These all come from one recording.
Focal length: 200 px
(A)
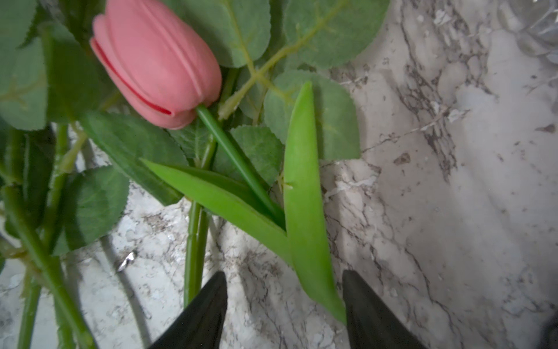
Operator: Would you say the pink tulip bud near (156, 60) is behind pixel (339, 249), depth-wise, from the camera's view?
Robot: no
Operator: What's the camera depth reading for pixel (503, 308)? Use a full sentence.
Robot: From the viewpoint of this photo, pixel (503, 308) is 0.124 metres away.
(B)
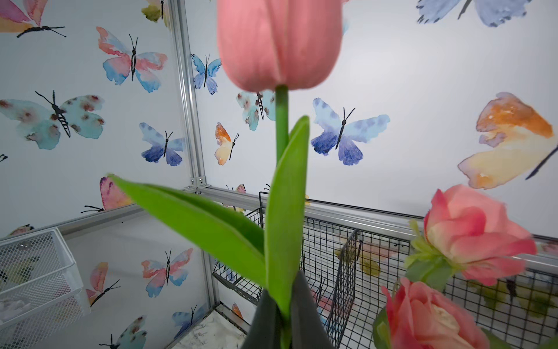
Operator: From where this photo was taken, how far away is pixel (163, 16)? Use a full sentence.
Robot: Along the camera's viewing axis, pixel (163, 16) is 0.532 metres out.
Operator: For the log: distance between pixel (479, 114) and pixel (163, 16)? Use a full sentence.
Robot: The distance of pixel (479, 114) from pixel (163, 16) is about 0.724 metres.
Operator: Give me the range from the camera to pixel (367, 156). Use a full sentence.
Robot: Relative to the camera, pixel (367, 156) sits at a depth of 0.345 metres.
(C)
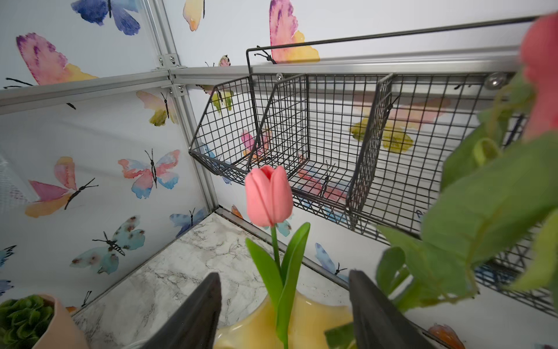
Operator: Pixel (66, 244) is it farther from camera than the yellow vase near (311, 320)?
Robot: yes
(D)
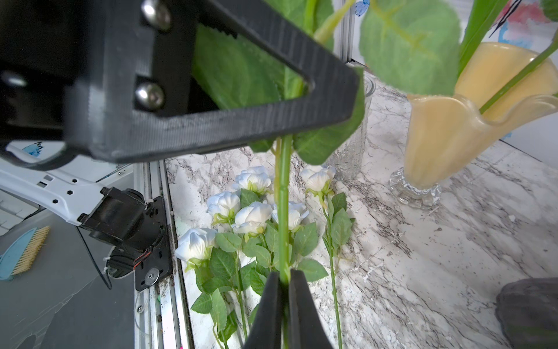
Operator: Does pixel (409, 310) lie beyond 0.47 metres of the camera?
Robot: no
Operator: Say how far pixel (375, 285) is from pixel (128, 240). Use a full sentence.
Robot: The estimated distance from pixel (128, 240) to pixel (375, 285) is 0.446 metres.
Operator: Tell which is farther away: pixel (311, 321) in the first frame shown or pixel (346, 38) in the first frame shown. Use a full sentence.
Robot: Depth comparison of pixel (311, 321) in the first frame shown and pixel (346, 38) in the first frame shown: the farther is pixel (311, 321) in the first frame shown.
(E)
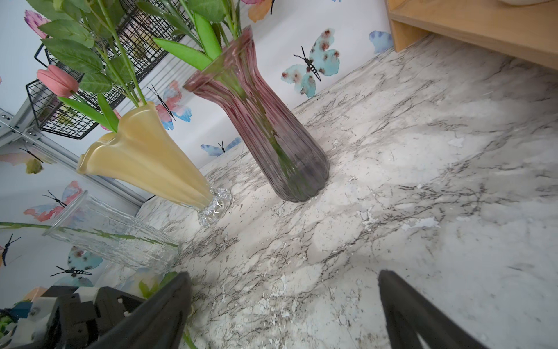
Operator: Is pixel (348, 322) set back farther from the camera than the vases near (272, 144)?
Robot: no
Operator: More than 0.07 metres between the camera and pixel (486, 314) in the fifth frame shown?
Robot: yes
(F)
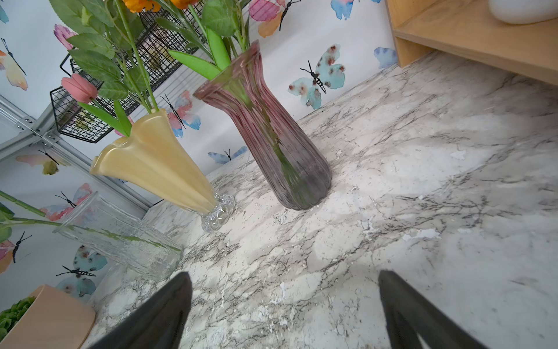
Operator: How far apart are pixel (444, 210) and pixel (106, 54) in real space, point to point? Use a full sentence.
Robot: The actual distance between pixel (444, 210) and pixel (106, 54) is close to 0.495 metres.
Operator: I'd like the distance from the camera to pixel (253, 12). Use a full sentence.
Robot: Relative to the camera, pixel (253, 12) sits at a depth of 0.431 metres.
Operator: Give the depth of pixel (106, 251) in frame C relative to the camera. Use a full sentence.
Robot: The estimated depth of pixel (106, 251) in frame C from the camera is 0.476 metres.
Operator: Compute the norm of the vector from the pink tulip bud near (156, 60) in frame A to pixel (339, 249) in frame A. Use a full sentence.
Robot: The Euclidean distance from the pink tulip bud near (156, 60) in frame A to pixel (339, 249) in frame A measures 0.121 metres.
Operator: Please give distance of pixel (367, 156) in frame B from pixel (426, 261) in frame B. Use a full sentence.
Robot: Measured in 3D, the distance from pixel (367, 156) in frame B to pixel (426, 261) in frame B is 0.188 metres.
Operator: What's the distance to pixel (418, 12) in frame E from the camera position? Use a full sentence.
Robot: Seen from the camera, pixel (418, 12) in frame E lies at a depth of 0.314 metres.
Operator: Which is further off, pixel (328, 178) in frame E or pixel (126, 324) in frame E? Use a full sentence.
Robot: Comparing pixel (328, 178) in frame E with pixel (126, 324) in frame E, the object at greater depth is pixel (328, 178) in frame E.
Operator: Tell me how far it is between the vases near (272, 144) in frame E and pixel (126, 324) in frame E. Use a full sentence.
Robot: Measured point to point, the vases near (272, 144) in frame E and pixel (126, 324) in frame E are 0.211 metres apart.
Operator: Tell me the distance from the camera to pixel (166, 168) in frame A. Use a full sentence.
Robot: Relative to the camera, pixel (166, 168) in frame A sits at a depth of 0.086 metres.
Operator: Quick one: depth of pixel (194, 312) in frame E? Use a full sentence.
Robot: By my estimate, pixel (194, 312) in frame E is 0.300 metres from the camera.
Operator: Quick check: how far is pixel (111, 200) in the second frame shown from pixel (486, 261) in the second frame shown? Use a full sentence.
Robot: The estimated distance from pixel (486, 261) in the second frame shown to pixel (111, 200) in the second frame shown is 0.662 metres.
